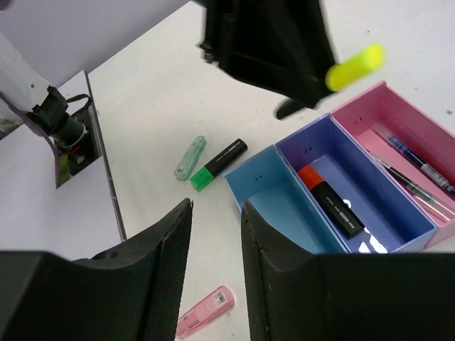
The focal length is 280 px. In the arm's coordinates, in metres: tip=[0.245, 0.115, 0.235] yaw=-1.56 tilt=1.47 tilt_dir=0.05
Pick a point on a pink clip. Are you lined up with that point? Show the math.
Pink clip: at (220, 301)
Going straight down, the gripper lands at: (290, 284)
Error right in the picture ≈ -0.084 m
Error up in the picture ≈ -0.016 m
Picture right, in the arm's axes = (cos(yaw), sin(yaw)) = (cos(-1.56), sin(-1.56)) = (0.011, -1.000)
Picture up, in the arm's axes = (-sin(yaw), cos(yaw)) = (1.000, 0.011)
Move = error right × picture right + error up × picture up = -0.084 × (0.011, -1.000) + (-0.016) × (1.000, 0.011) = (-0.017, 0.084) m
New position = tip + move = (0.245, 0.115) + (-0.017, 0.084) = (0.228, 0.199) m
Distance to move = √((-0.017)² + 0.084²) = 0.086 m
Lined up (within 0.02 m)? 0.086 ≥ 0.02, so no
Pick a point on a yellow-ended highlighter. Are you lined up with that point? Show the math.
Yellow-ended highlighter: at (342, 74)
Going straight down, the gripper lands at: (290, 284)
Error right in the picture ≈ 0.083 m
Error up in the picture ≈ 0.097 m
Picture right, in the arm's axes = (cos(yaw), sin(yaw)) = (cos(-1.56), sin(-1.56)) = (0.011, -1.000)
Picture up, in the arm's axes = (-sin(yaw), cos(yaw)) = (1.000, 0.011)
Move = error right × picture right + error up × picture up = 0.083 × (0.011, -1.000) + 0.097 × (1.000, 0.011) = (0.098, -0.082) m
New position = tip + move = (0.245, 0.115) + (0.098, -0.082) = (0.343, 0.033) m
Distance to move = √(0.098² + (-0.082)²) = 0.128 m
Lined up (within 0.02 m)? 0.128 ≥ 0.02, so no
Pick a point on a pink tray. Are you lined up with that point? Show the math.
Pink tray: at (379, 104)
Going straight down, the gripper lands at: (290, 284)
Error right in the picture ≈ 0.143 m
Error up in the picture ≈ 0.196 m
Picture right, in the arm's axes = (cos(yaw), sin(yaw)) = (cos(-1.56), sin(-1.56)) = (0.011, -1.000)
Picture up, in the arm's axes = (-sin(yaw), cos(yaw)) = (1.000, 0.011)
Move = error right × picture right + error up × picture up = 0.143 × (0.011, -1.000) + 0.196 × (1.000, 0.011) = (0.198, -0.141) m
New position = tip + move = (0.245, 0.115) + (0.198, -0.141) = (0.443, -0.026) m
Distance to move = √(0.198² + (-0.141)²) = 0.243 m
Lined up (within 0.02 m)? 0.243 ≥ 0.02, so no
